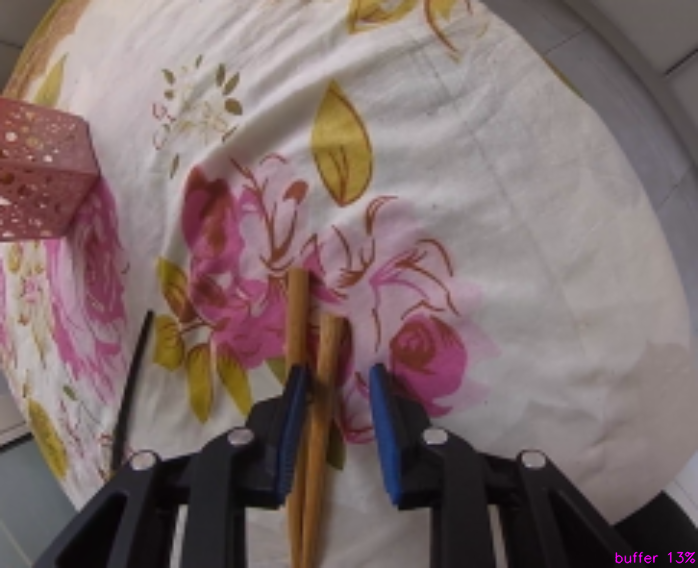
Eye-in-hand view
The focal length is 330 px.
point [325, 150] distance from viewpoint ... 120 millimetres
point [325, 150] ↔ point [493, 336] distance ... 96 millimetres
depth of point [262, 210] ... 130 millimetres
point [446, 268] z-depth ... 115 millimetres
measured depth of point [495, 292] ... 110 millimetres
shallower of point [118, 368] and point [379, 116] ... point [379, 116]
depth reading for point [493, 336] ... 112 millimetres
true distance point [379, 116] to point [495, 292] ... 79 millimetres
